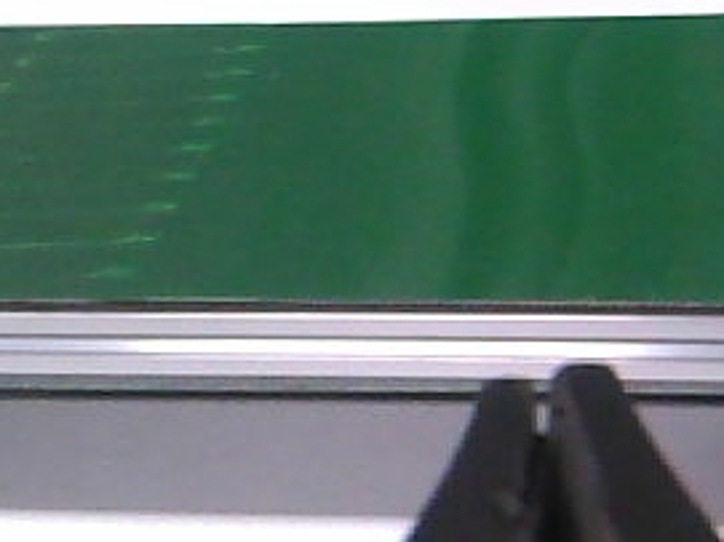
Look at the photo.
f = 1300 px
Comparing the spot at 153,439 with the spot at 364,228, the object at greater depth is the spot at 153,439.
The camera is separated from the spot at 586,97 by 376mm.
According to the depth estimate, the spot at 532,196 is 340mm from the camera.
